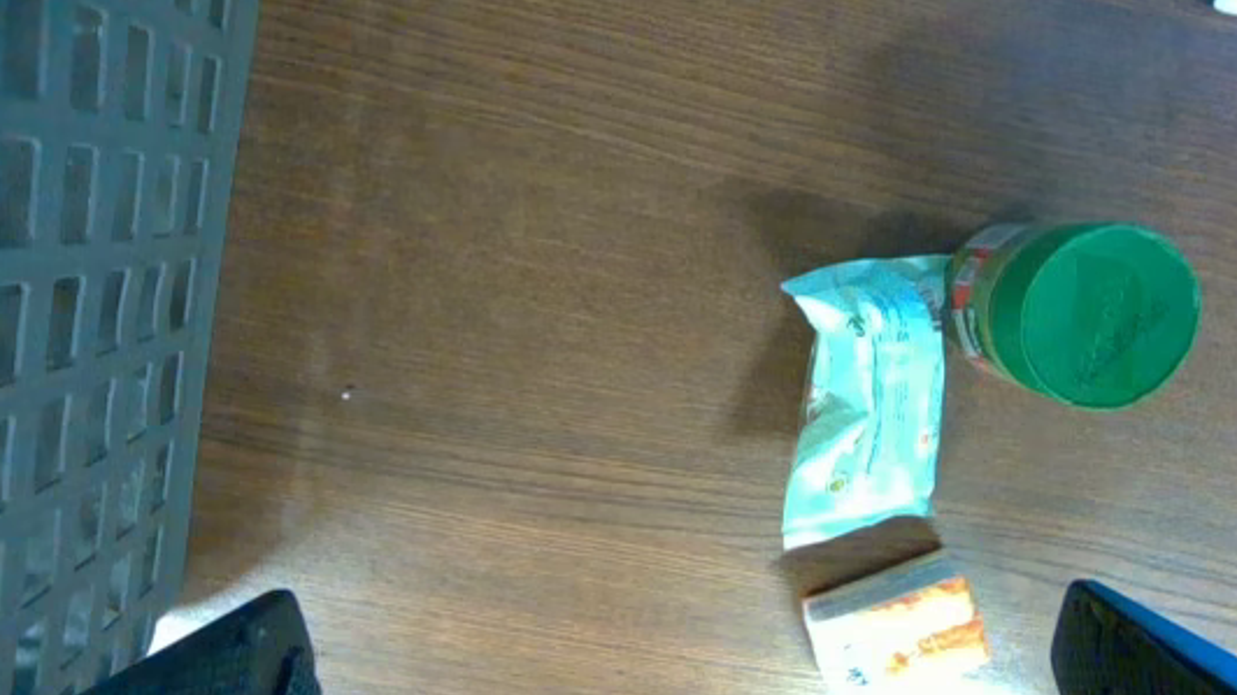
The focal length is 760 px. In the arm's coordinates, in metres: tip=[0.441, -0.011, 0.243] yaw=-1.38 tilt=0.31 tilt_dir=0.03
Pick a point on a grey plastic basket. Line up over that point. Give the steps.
Grey plastic basket: pixel (94, 26)
Going straight down, the gripper lands at: (659, 353)
Error right in the picture: about -0.162 m
Error up in the picture: about 0.109 m
Picture right, in the arm's axes = (cos(yaw), sin(yaw)) = (cos(-1.38), sin(-1.38)) = (0.190, -0.982)
Picture up, in the arm's axes = (-sin(yaw), cos(yaw)) = (0.982, 0.190)
Move = error right * picture right + error up * picture up = -0.162 * (0.190, -0.982) + 0.109 * (0.982, 0.190) = (0.076, 0.180) m
Goal = tip + move = (0.441, -0.011) + (0.076, 0.180) = (0.517, 0.169) m
Distance to move = sqrt(0.076^2 + 0.180^2) = 0.195 m
Lined up before the move (within 0.02 m)? 0.195 >= 0.02, so no
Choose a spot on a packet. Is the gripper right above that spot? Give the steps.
Packet: pixel (868, 301)
Going straight down, the gripper lands at: (659, 353)
Error right in the picture: about 0.081 m
Error up in the picture: about 0.028 m
Picture right, in the arm's axes = (cos(yaw), sin(yaw)) = (cos(-1.38), sin(-1.38)) = (0.190, -0.982)
Picture up, in the arm's axes = (-sin(yaw), cos(yaw)) = (0.982, 0.190)
Move = error right * picture right + error up * picture up = 0.081 * (0.190, -0.982) + 0.028 * (0.982, 0.190) = (0.043, -0.074) m
Goal = tip + move = (0.441, -0.011) + (0.043, -0.074) = (0.484, -0.085) m
Distance to move = sqrt(0.043^2 + (-0.074)^2) = 0.086 m
Lined up (within 0.02 m)? 0.086 >= 0.02, so no
